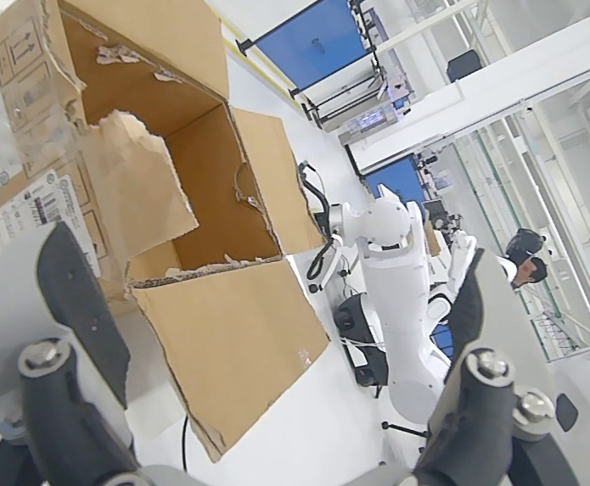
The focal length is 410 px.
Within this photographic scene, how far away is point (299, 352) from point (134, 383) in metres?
0.184

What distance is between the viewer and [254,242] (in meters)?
0.555

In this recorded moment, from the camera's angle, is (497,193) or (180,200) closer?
(180,200)

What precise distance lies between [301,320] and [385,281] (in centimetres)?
25.8

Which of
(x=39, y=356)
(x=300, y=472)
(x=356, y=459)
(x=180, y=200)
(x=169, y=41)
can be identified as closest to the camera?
(x=39, y=356)

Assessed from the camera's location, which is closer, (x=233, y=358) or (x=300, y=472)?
(x=233, y=358)

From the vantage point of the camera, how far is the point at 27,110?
0.275 meters

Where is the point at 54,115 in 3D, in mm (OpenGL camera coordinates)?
(-166, 88, -268)

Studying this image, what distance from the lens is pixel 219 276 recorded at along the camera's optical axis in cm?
35.9

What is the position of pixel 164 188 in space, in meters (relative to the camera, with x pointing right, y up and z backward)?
(-0.060, 0.025, -0.184)

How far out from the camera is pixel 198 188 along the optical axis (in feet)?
1.930

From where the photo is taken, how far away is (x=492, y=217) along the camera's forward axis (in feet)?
21.446

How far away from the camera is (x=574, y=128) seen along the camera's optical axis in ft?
19.908

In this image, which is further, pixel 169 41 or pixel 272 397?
pixel 169 41

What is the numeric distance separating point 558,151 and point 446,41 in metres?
2.347

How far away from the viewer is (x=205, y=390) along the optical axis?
0.263m

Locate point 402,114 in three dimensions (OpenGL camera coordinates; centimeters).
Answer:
(151.6, 180.7, -572.4)

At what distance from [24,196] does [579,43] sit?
5810 millimetres

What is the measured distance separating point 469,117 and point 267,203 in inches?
215.38

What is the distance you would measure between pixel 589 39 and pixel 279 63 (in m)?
3.470

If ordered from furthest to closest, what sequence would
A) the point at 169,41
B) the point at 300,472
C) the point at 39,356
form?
the point at 300,472
the point at 169,41
the point at 39,356

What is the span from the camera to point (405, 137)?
5693 millimetres

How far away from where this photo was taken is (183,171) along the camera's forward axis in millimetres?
593
